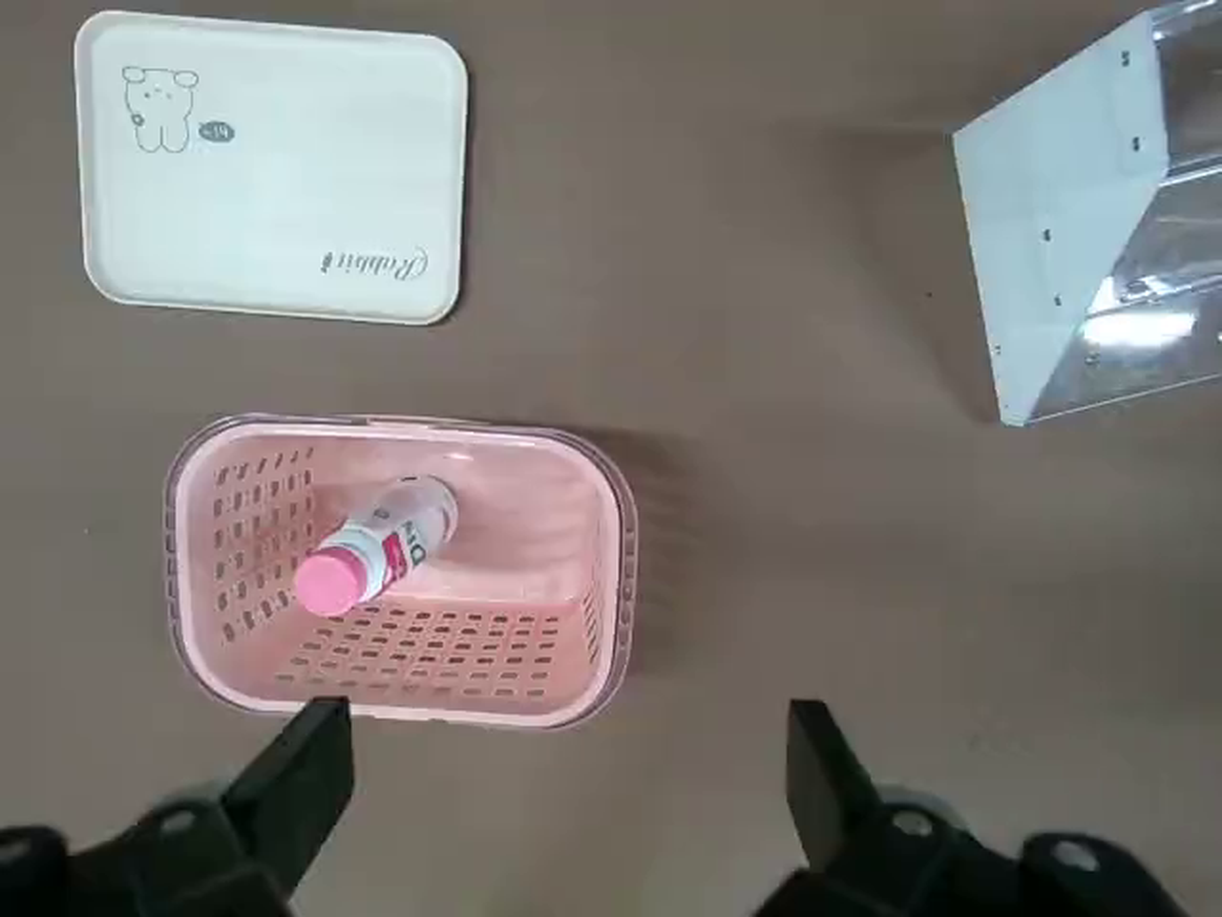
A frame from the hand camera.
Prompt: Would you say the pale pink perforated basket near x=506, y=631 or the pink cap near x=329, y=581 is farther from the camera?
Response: the pale pink perforated basket

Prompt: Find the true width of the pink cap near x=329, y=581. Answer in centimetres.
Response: roughly 4.1 cm

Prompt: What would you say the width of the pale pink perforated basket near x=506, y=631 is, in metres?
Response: roughly 0.200 m

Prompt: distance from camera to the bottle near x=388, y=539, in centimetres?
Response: roughly 48.2 cm

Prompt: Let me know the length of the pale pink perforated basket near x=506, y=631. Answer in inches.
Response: roughly 11.7 in

